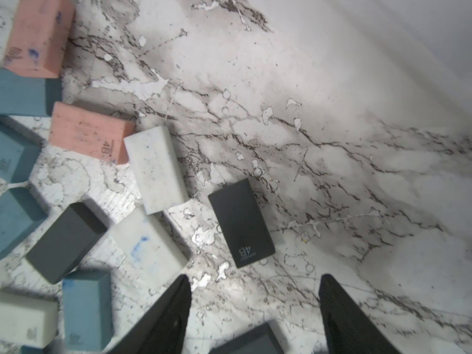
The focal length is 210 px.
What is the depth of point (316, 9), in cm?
11.9
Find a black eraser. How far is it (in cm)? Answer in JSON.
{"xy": [256, 346], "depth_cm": 12.4}
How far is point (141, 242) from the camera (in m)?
0.123
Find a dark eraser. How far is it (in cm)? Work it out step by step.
Pixel: (69, 239)
Edges: (49, 228), (82, 257)
Size in the image = √((82 − 49)² + (257 − 228)²) = 44 px
Physical size ≈ 2.6 cm
Distance from the camera = focal length × physical size ÷ size in the image = 210 × 2.6 ÷ 44 = 12.4 cm
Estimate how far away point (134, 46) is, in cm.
12.7
